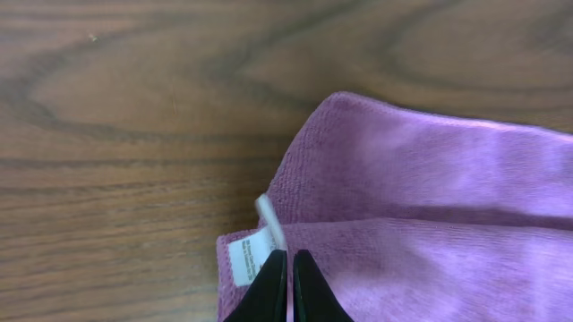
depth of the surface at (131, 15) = 6.6 in
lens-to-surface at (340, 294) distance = 5.0 in
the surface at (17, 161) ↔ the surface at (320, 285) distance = 6.7 in
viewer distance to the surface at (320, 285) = 2.7 in
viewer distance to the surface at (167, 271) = 5.5 in
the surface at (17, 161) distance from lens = 5.8 in
